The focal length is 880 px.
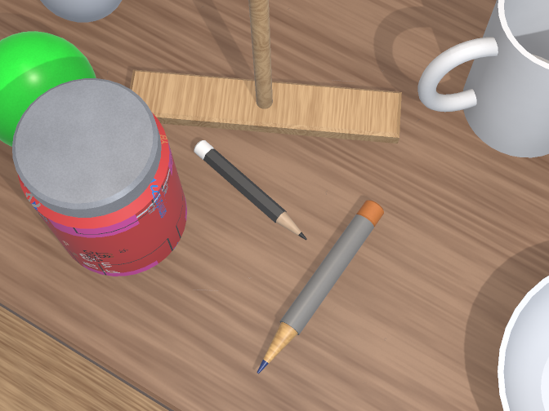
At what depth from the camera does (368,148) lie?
1.689ft

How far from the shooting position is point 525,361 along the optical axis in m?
0.455

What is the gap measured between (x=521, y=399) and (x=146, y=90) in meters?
0.272

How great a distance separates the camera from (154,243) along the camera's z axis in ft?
1.503

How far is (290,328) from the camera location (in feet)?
1.526

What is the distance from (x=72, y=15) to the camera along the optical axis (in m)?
0.519

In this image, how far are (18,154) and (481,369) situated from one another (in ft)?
0.856

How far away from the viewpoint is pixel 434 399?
461mm

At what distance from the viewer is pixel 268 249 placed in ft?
1.618

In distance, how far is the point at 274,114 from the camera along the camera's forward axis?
1.675 ft

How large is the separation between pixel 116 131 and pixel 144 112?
0.052 ft

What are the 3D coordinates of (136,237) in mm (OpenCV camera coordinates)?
(-68, 16, 437)

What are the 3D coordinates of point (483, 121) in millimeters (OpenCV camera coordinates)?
(120, -49, 499)

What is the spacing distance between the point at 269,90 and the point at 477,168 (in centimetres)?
13.0
